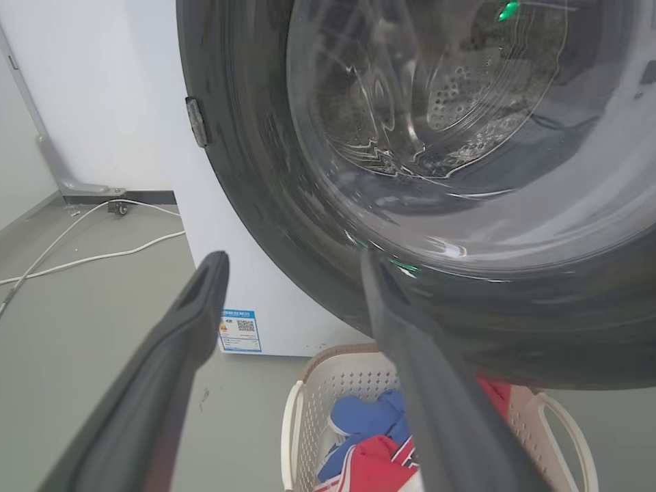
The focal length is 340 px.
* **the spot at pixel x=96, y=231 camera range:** 96.9 centimeters
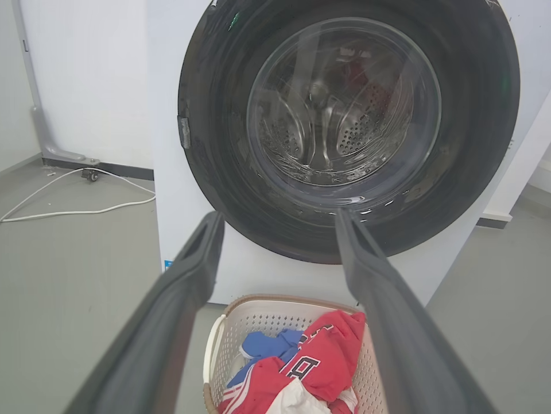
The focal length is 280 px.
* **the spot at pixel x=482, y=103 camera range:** 36.8 centimeters
